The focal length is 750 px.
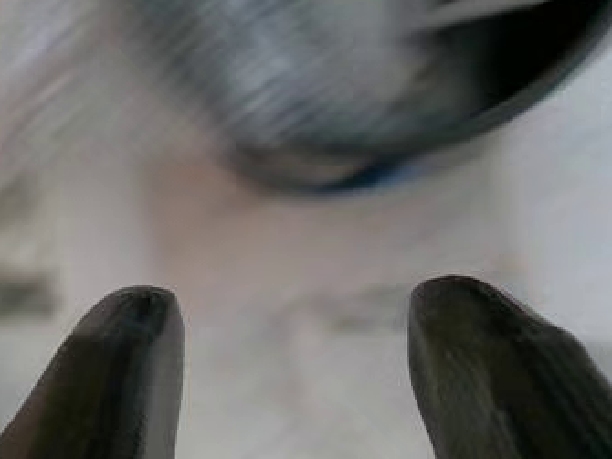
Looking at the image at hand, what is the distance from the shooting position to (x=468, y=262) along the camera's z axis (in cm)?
61.6

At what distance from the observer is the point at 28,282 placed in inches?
30.12

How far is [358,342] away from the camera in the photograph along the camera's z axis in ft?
2.107

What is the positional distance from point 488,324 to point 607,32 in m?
0.305

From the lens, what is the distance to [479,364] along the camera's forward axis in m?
0.076

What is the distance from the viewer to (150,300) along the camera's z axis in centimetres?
8.7

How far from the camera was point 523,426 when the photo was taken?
0.219 feet

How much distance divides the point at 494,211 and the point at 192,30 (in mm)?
322

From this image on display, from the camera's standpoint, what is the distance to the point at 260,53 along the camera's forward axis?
0.367 metres

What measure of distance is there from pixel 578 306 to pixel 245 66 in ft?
1.161

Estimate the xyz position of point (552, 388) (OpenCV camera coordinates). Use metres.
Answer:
(0.023, 0.015, 0.070)

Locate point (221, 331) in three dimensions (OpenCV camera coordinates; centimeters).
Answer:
(-8.0, 9.6, 68.6)

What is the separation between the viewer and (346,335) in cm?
64.6

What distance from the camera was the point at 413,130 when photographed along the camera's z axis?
353 millimetres

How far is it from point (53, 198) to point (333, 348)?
1.115 ft

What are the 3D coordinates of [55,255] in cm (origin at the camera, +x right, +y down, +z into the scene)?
(-26.4, 2.7, 75.7)

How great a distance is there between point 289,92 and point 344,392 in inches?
13.81
